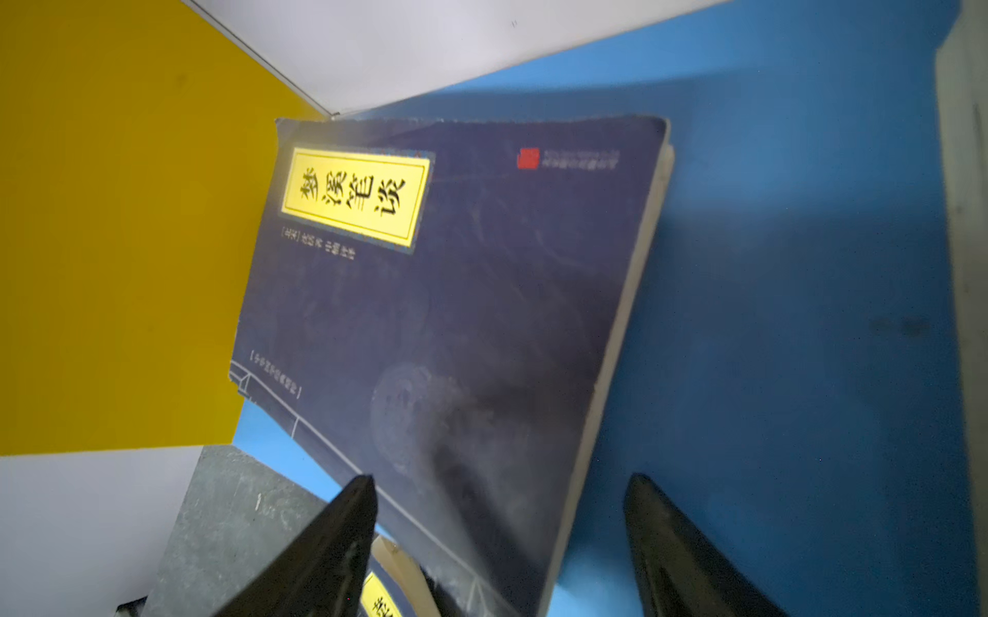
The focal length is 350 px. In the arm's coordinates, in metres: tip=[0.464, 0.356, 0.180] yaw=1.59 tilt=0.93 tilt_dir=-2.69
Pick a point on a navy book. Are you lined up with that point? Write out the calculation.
Navy book: at (454, 278)
Spot straight below the gripper: (494, 495)
Error right in the picture ≈ -0.009 m
Error up in the picture ≈ 0.058 m
Picture right, in the arm's axes = (cos(yaw), sin(yaw)) = (cos(1.59), sin(1.59)) = (-0.019, 1.000)
Picture up, in the arm's axes = (-sin(yaw), cos(yaw)) = (-1.000, -0.019)
Move = error right × picture right + error up × picture up = -0.009 × (-0.019, 1.000) + 0.058 × (-1.000, -0.019) = (-0.058, -0.010) m
New position = tip + move = (0.464, 0.356) + (-0.058, -0.010) = (0.406, 0.346) m
Length of the move = √((-0.058)² + (-0.010)²) = 0.059 m
Lined up (within 0.02 m)? 0.059 ≥ 0.02, so no
